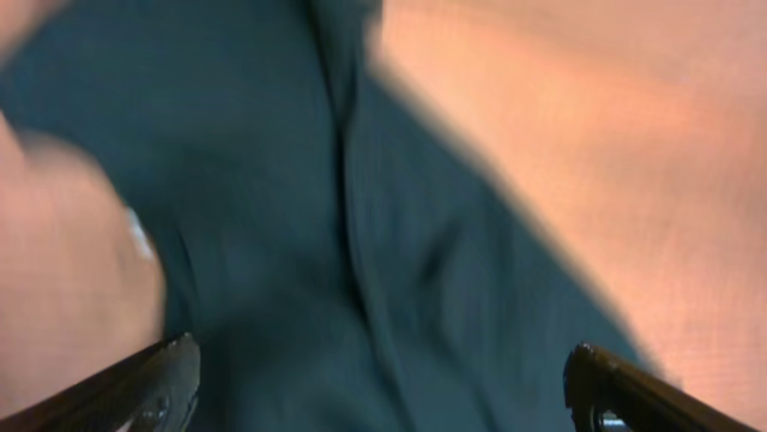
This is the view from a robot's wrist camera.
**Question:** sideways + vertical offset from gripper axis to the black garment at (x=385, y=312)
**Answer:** 0.1 centimeters to the right, 12.6 centimeters down

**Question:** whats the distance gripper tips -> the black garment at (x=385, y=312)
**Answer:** Roughly 20.8 centimeters

